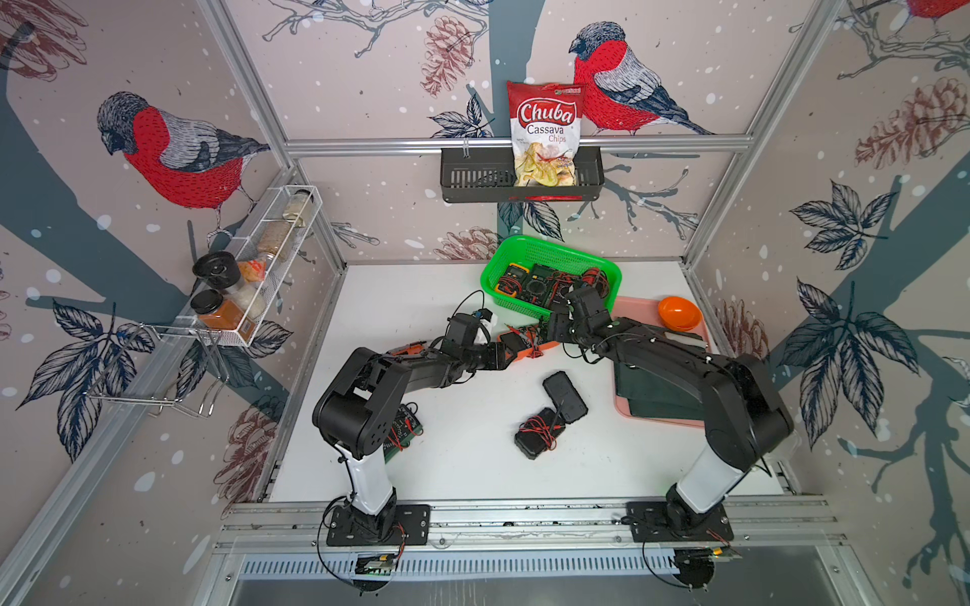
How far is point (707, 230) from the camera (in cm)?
115.8
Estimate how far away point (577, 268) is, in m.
1.14
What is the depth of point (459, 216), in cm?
116.1
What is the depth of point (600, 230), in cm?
121.6
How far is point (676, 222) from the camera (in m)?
1.20
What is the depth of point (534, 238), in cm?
121.0
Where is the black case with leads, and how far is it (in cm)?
(538, 433), 82.0 cm
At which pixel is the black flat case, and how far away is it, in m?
(566, 398), 0.887 m
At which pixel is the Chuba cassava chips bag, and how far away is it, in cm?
(546, 150), 85.1 cm
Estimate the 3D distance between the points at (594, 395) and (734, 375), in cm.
44.3
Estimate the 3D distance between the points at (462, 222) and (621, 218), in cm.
51.1
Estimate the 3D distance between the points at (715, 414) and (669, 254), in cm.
89.7
